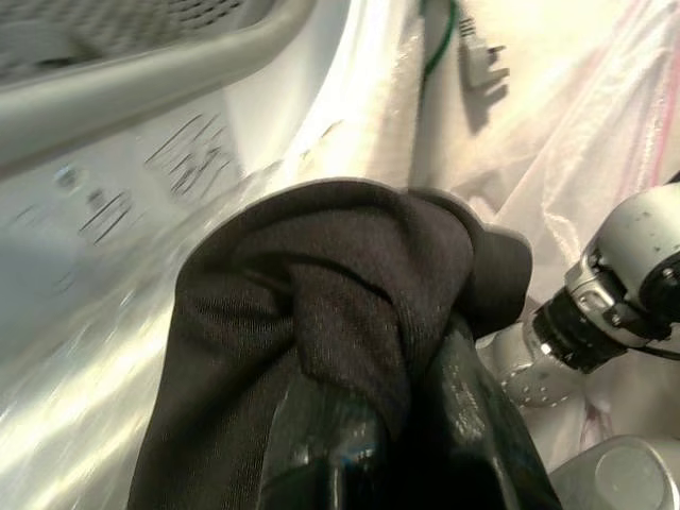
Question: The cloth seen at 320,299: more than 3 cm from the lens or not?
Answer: Yes.

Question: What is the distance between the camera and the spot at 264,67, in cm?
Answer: Approx. 21.4 cm.

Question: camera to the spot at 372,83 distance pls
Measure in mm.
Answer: Approx. 249 mm.

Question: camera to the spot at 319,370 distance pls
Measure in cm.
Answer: Approx. 6.3 cm.

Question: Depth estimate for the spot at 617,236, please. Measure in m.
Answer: Approx. 0.239 m.

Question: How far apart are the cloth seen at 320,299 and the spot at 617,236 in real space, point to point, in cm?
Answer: Approx. 22.7 cm.

